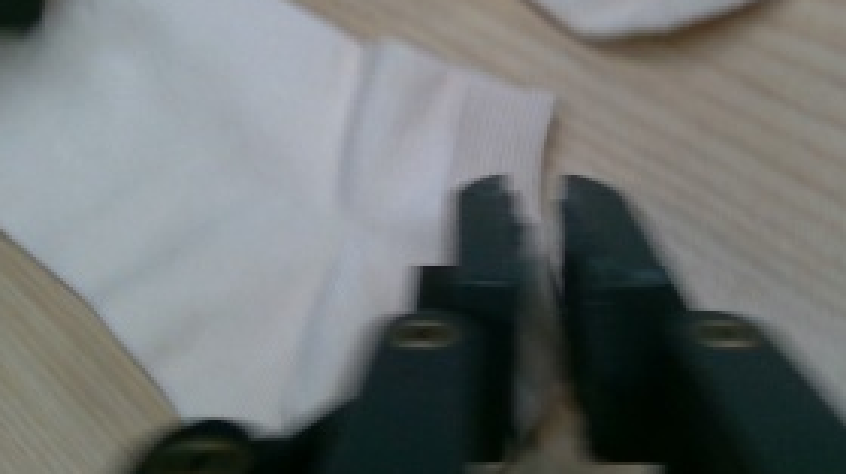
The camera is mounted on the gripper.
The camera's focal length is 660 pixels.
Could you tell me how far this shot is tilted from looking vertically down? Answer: 29°
